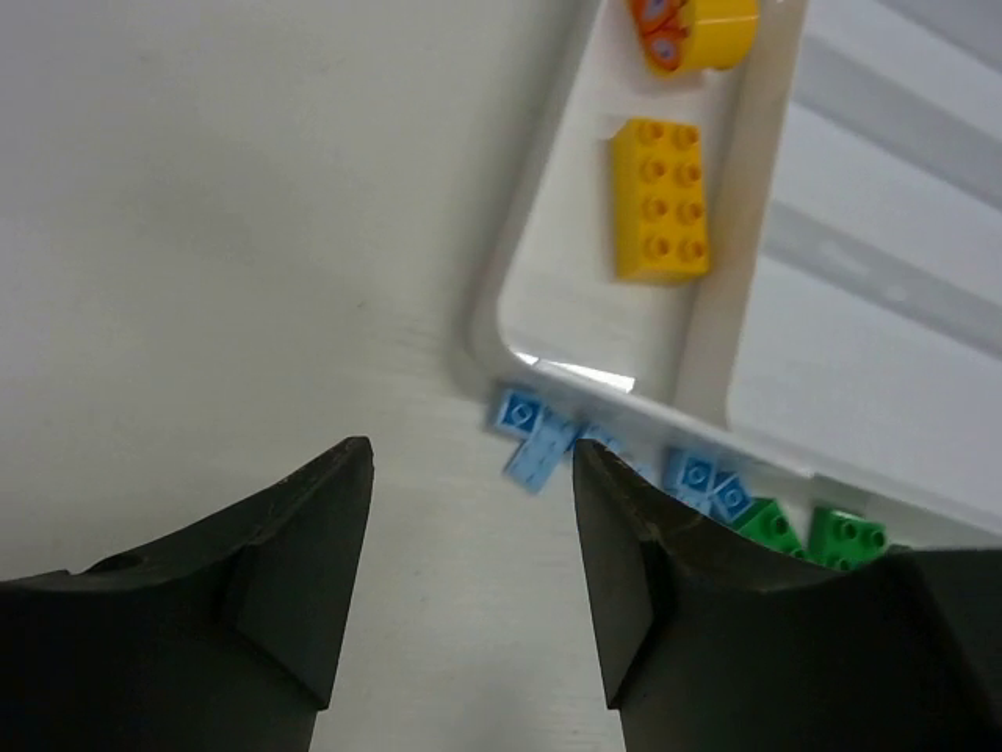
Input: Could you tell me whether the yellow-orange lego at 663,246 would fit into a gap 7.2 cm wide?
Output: yes
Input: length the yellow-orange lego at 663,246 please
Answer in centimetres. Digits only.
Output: 6.5
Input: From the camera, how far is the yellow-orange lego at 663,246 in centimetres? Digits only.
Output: 24.7
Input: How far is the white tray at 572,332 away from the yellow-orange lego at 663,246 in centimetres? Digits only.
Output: 5.0
